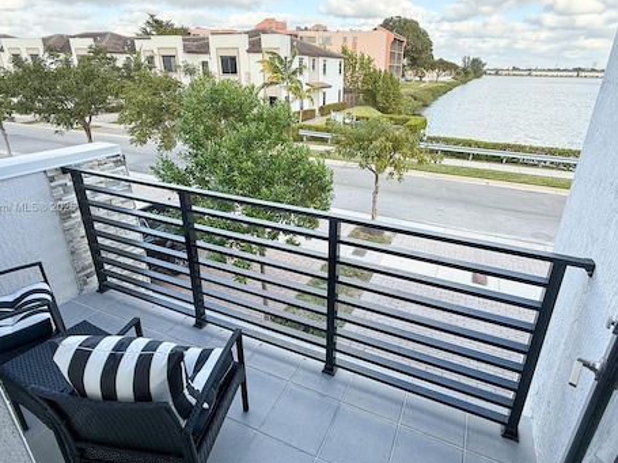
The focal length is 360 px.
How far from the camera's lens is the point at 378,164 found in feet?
27.0

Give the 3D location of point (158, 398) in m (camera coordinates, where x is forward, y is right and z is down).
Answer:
(1.29, -0.49, 0.55)

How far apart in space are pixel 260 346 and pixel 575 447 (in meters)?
1.73

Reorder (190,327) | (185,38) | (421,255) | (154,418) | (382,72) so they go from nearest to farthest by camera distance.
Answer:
(154,418) < (421,255) < (190,327) < (185,38) < (382,72)

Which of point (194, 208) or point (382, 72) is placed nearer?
point (194, 208)

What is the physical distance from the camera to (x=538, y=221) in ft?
27.9

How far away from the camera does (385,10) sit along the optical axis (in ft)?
77.6

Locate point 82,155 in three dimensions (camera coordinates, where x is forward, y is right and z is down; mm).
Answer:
(2753, -1643, -570)

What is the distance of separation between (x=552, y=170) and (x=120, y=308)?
49.9ft

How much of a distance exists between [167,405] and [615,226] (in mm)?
1669

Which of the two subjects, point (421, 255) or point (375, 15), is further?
point (375, 15)

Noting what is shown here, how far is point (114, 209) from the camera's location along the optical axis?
2561 millimetres

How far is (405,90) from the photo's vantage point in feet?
108

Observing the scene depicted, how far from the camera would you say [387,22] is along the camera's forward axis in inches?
1805

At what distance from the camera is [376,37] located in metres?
29.5

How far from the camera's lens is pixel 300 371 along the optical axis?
7.30 ft

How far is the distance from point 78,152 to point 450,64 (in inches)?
2512

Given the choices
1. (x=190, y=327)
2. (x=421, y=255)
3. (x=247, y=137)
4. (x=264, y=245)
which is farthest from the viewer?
(x=247, y=137)

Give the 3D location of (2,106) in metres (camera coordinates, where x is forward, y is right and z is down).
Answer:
(13.40, -10.76, -4.48)

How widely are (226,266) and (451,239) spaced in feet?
4.62

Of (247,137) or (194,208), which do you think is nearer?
(194,208)

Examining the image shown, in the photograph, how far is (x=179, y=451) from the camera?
4.65 ft

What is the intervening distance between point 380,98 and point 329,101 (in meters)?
3.67
